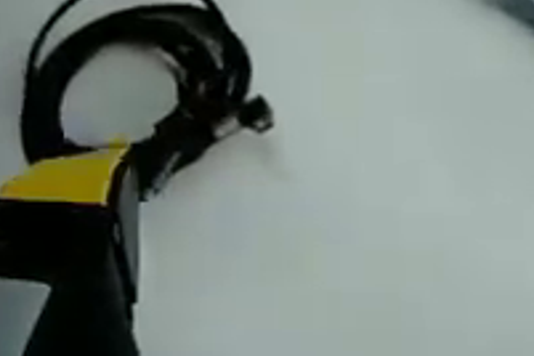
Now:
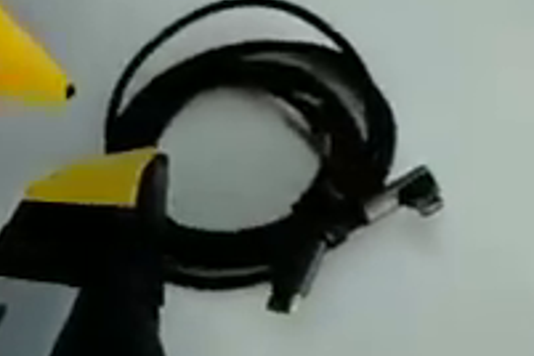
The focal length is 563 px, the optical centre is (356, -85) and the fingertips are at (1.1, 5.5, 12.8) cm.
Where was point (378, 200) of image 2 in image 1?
[224, 121]
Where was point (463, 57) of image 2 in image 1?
[312, 15]
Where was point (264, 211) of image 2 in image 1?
[134, 131]
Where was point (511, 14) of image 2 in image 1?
out of view
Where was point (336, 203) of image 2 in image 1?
[187, 122]
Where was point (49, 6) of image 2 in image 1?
out of view
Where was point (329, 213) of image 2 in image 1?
[182, 130]
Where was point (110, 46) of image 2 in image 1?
[29, 11]
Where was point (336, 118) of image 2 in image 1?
[200, 60]
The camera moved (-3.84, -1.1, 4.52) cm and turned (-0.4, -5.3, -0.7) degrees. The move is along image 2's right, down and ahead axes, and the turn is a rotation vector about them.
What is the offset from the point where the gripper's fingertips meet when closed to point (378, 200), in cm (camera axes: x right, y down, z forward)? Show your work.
In image 1: (224, 121)
Lens distortion: too large to triangulate
Depth by eye ~ 14.9 cm
Right of the camera ~ 0.6 cm
Down from the camera ~ 8.3 cm
From the fingertips = (right, down, depth) - fingertips = (0.6, 8.3, 14.9) - (1.1, 5.5, 12.8) = (-0.5, 2.8, 2.1) cm
Between the fingers? no
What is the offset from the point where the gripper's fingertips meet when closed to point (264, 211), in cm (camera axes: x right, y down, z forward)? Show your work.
In image 1: (134, 131)
Lens distortion: significant, but it mostly cancels in the depth
Corrected for the turn = (134, 131) rotated by (0.4, 5.3, 0.7) degrees = (190, 118)
Parallax in y = 118 - 211 = -93 px
Pixels from centre = 118 - (-85) = 203 px
Depth = (focal length * move down - pixels from centre * move ahead) / parallax = (563 * (-1.1) - 203 * 4.52) / (-93) = (-619.3 - 917.56) / (-93) = -1536.86 / (-93) = 16.5 cm
Right of the camera ~ -3.1 cm
Down from the camera ~ 9.7 cm
From the fingertips = (right, down, depth) - fingertips = (-3.1, 9.7, 16.5) - (1.1, 5.5, 12.8) = (-4.2, 4.2, 3.7) cm
Between the fingers? no
